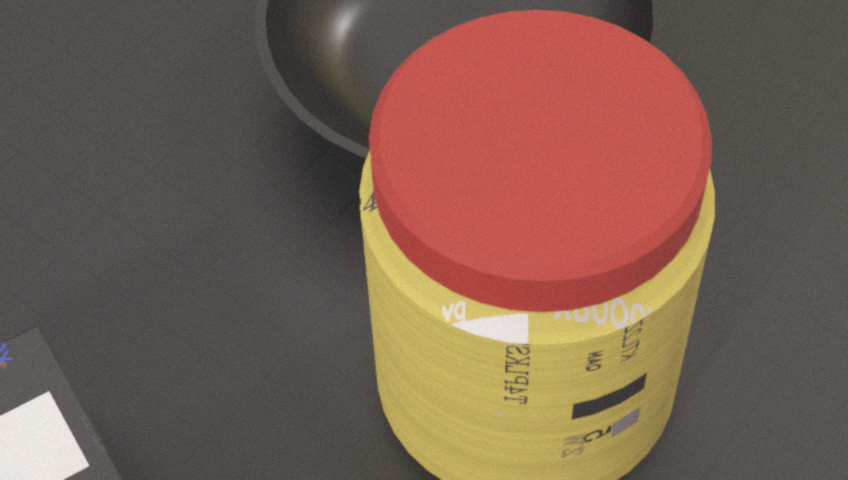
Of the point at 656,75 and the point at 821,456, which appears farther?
the point at 821,456

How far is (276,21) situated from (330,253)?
0.218ft

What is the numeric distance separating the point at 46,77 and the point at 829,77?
219 millimetres

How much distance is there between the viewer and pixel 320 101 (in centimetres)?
42.2

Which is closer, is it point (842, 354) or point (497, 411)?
point (497, 411)

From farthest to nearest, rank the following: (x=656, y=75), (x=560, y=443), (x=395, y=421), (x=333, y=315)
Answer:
(x=333, y=315) > (x=395, y=421) > (x=560, y=443) > (x=656, y=75)

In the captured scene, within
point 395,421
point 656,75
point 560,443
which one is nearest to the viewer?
point 656,75

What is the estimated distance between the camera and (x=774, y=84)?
438mm

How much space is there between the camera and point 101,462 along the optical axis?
336mm

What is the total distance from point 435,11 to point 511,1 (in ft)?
0.072

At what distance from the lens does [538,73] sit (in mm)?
315

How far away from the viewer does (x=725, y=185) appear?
419mm

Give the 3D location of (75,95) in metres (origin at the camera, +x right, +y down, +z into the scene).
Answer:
(-0.097, -0.040, 0.442)

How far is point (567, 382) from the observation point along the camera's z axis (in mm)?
316

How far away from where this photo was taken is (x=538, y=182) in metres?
0.300

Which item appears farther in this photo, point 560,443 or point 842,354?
point 842,354

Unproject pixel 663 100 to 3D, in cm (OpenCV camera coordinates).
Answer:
(4.7, -2.7, 31.0)

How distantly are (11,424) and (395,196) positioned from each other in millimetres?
105

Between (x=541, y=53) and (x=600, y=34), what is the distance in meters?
0.013

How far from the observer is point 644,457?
375mm

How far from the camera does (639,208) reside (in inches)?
11.65

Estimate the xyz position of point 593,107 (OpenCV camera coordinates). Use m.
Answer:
(0.033, -0.026, 0.310)

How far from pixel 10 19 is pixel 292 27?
0.088 m
